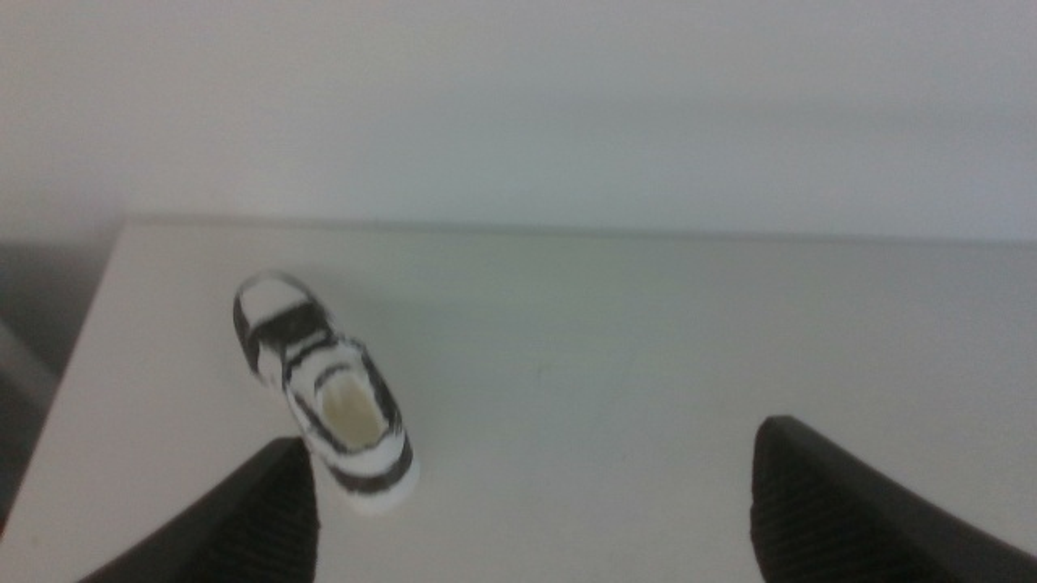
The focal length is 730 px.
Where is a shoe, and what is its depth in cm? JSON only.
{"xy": [311, 363], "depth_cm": 38.3}
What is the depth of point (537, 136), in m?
0.500
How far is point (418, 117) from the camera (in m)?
0.483
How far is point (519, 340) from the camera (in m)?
0.507
